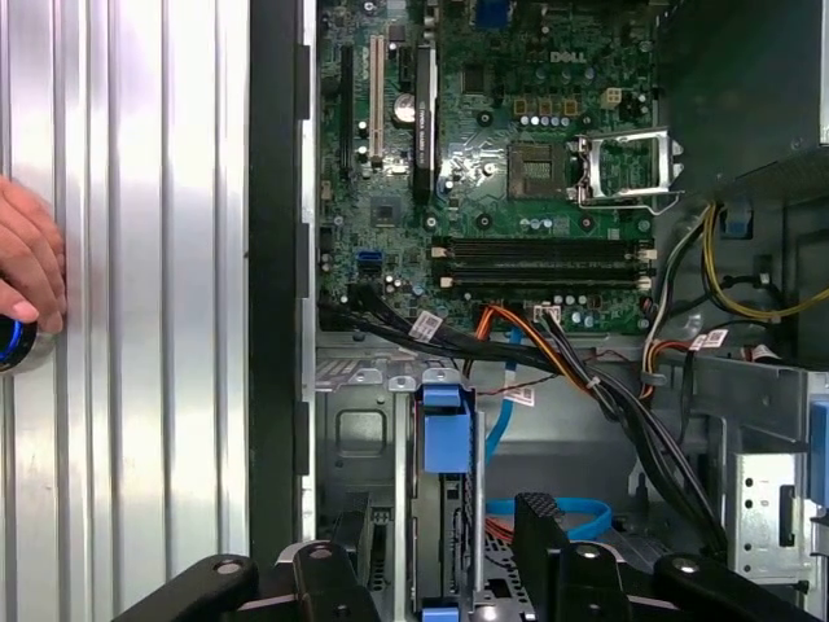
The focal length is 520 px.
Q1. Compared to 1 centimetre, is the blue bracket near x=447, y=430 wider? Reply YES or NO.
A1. YES

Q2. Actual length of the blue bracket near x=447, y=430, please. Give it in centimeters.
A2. I'd guess 4.0 centimetres.

